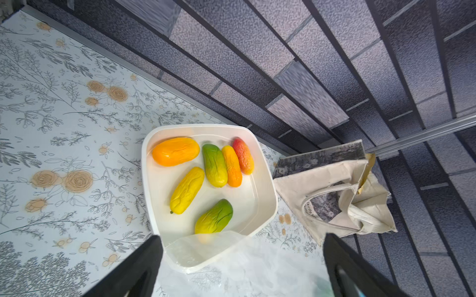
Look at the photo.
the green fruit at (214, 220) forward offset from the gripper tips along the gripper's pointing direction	21 centimeters
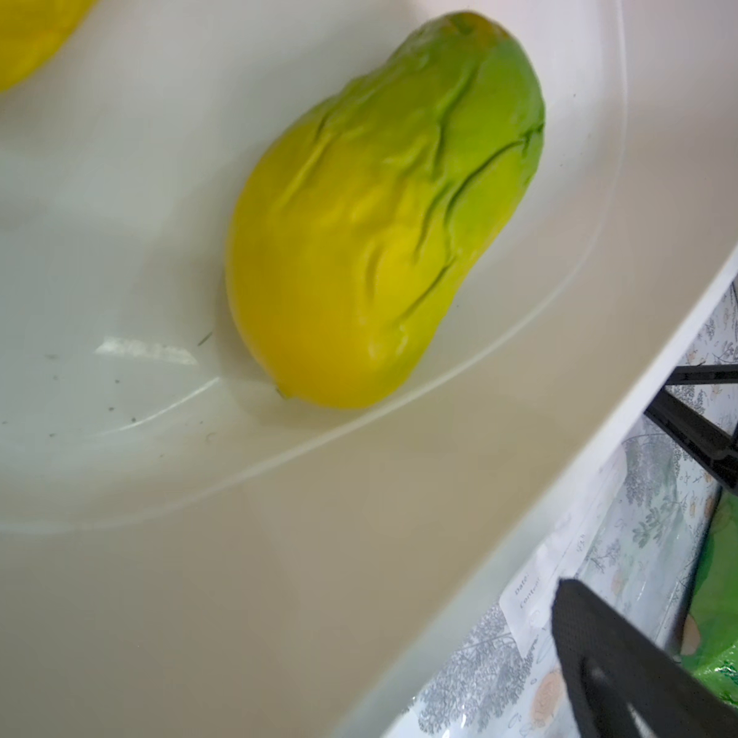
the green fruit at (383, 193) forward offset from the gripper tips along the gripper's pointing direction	3 centimeters
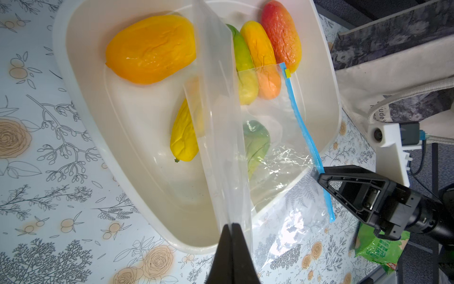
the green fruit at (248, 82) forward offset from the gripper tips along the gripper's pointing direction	19 centimeters
